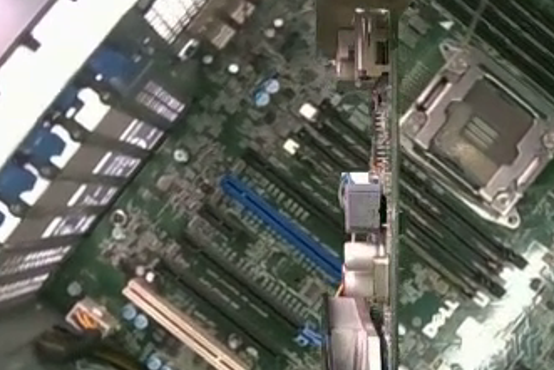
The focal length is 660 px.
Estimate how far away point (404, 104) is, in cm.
38.9
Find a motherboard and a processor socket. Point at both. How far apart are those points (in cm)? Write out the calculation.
Motherboard: pixel (553, 208), depth ≈ 39.3 cm
Processor socket: pixel (486, 141), depth ≈ 39.0 cm
Offset across the image ≈ 5.7 cm
Depth offset = 39.3 - 39.0 = 0.3 cm
Distance = √(offset across the image² + depth offset²) = √(5.7² + 0.3²) = 5.7 cm
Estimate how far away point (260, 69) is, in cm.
38.8
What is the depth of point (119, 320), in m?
0.39
